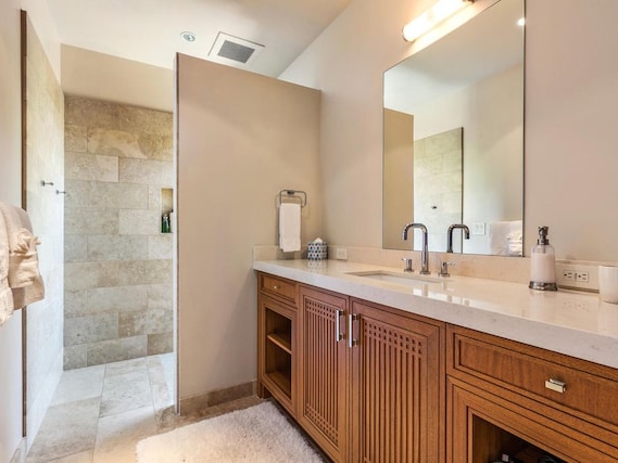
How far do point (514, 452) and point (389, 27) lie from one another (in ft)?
7.18

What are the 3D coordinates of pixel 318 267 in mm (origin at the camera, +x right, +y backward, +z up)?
(57, -1904, -217)

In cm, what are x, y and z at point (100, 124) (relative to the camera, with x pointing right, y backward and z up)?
(-194, -288, 100)

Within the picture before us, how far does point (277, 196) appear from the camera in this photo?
2.34 m

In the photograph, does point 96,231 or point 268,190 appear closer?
point 268,190

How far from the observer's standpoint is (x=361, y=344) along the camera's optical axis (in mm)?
1301

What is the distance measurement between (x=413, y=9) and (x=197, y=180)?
1.64 meters

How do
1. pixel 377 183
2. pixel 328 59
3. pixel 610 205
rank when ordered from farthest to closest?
pixel 328 59 → pixel 377 183 → pixel 610 205

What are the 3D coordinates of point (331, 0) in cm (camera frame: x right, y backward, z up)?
(16, -218, 161)

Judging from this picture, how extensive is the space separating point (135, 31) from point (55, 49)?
0.61 metres

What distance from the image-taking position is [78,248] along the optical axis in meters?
2.79

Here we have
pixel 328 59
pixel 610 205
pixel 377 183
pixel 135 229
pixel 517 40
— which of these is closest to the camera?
pixel 610 205

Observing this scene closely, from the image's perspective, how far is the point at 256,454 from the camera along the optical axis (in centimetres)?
159

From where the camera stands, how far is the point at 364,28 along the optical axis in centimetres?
213

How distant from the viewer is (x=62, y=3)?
6.67 ft

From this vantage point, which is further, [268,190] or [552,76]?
[268,190]

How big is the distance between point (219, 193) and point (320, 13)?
1521mm

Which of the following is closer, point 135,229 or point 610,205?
point 610,205

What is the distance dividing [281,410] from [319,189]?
1.61 m

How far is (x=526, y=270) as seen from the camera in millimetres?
1299

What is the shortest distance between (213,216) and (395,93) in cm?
140

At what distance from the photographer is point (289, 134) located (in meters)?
2.41

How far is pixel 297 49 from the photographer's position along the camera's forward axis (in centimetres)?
273
